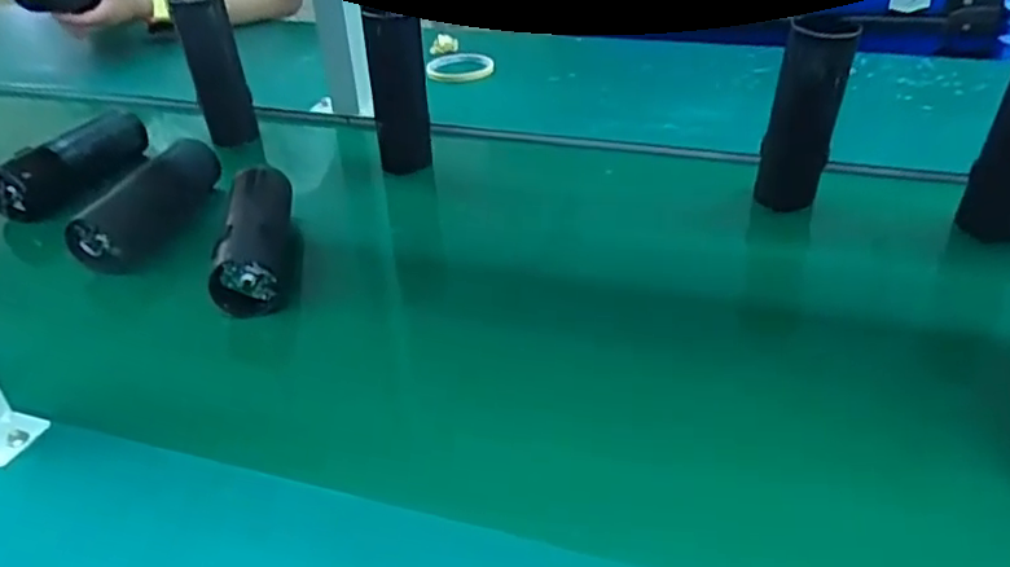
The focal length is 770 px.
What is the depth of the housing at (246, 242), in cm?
65.2
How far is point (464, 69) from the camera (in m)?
0.998
